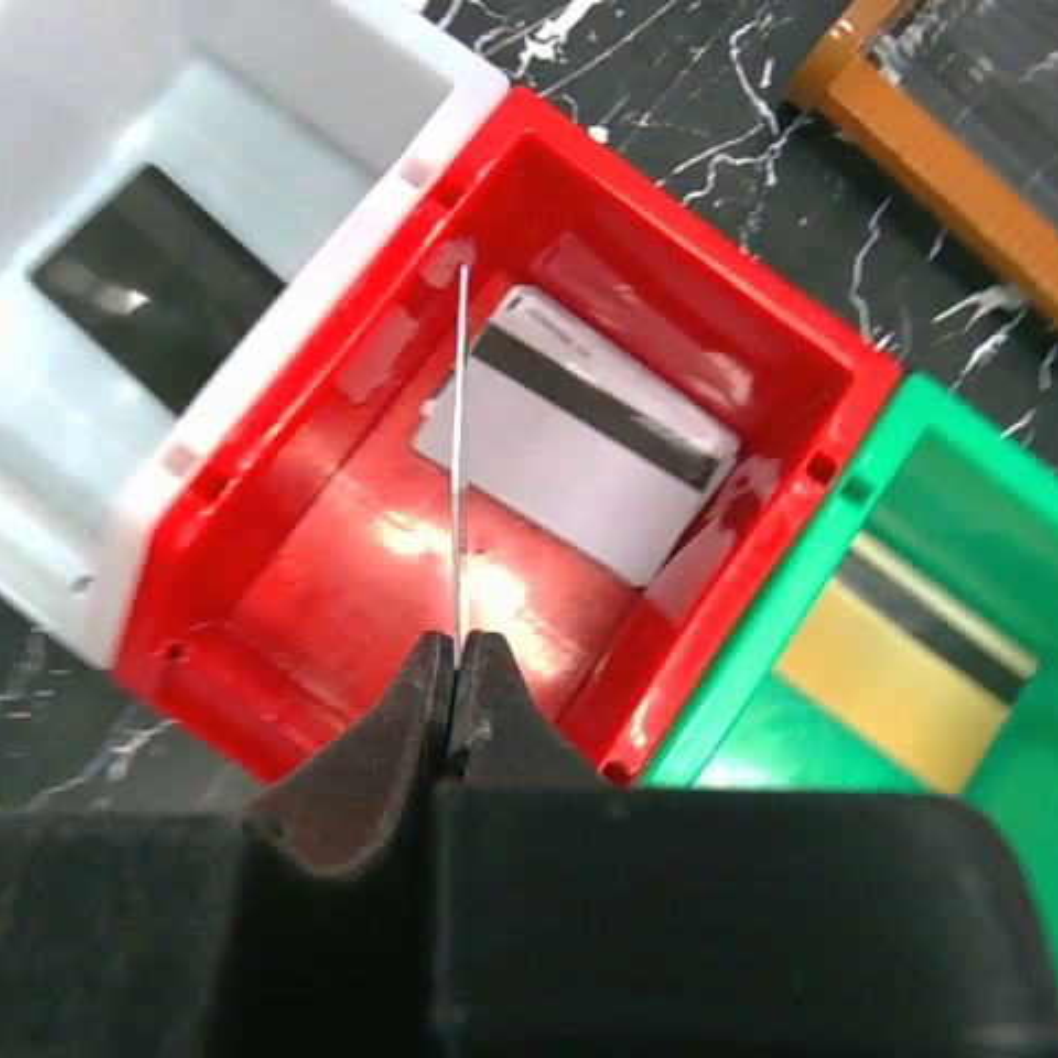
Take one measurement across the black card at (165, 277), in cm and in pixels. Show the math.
True size ≈ 5.2 cm
Edge pixels: (102, 347), (215, 223)
Size in the image = √((215 − 102)² + (347 − 223)²) = 168 px
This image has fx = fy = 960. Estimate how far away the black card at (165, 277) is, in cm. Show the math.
Distance = focal length × true size / size in the image = 960 × 5.2 / 168 = 29.7 cm
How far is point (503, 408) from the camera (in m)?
0.299
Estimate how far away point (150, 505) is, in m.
0.214
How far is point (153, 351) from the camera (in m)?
0.292
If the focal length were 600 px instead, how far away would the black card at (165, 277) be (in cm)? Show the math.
Distance = focal length × true size / size in the image = 600 × 5.2 / 168 = 18.6 cm
